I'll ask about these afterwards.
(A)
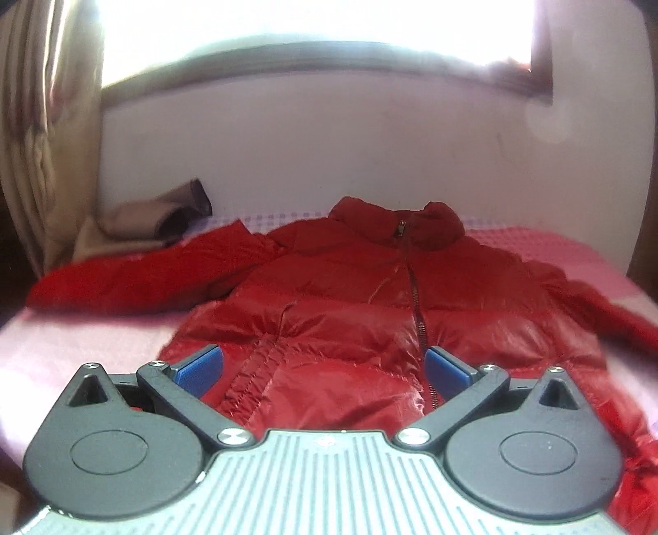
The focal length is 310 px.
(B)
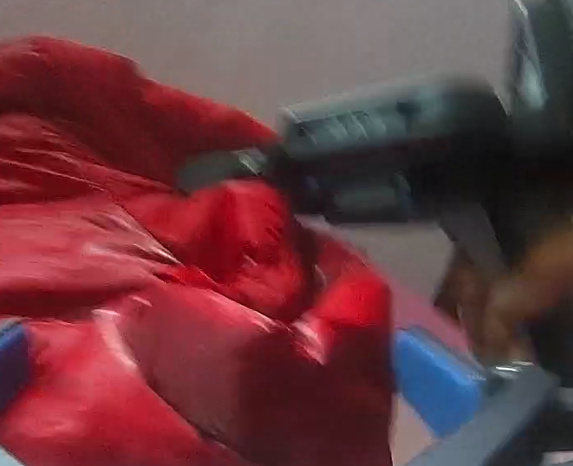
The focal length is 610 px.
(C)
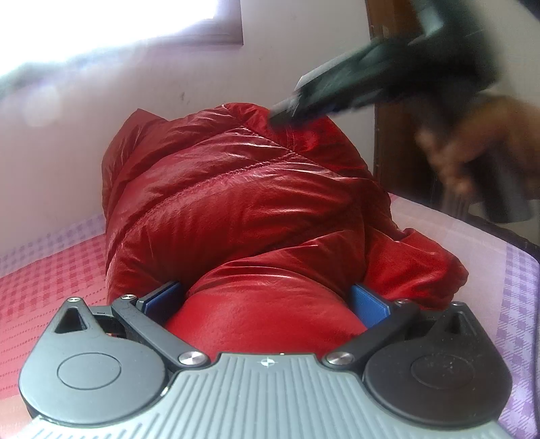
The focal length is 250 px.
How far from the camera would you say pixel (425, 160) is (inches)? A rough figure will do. 38 inches.
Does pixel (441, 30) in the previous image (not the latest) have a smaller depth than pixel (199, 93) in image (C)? No.
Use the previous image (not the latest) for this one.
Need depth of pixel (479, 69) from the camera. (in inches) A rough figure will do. 31 inches.
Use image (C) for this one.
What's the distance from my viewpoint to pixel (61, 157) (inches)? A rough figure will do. 13 inches.
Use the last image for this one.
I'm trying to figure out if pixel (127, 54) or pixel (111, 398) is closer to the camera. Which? Pixel (111, 398).
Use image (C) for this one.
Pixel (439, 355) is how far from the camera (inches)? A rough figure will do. 2 inches.
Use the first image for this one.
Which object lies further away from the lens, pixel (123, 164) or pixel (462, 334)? Pixel (123, 164).
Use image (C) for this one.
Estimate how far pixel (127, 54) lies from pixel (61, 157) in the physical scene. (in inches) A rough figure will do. 9 inches.
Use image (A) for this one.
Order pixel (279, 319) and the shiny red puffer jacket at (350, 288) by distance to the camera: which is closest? Pixel (279, 319).
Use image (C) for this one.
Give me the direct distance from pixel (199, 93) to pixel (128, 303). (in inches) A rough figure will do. 18 inches.
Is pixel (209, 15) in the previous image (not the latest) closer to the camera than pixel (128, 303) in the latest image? No.
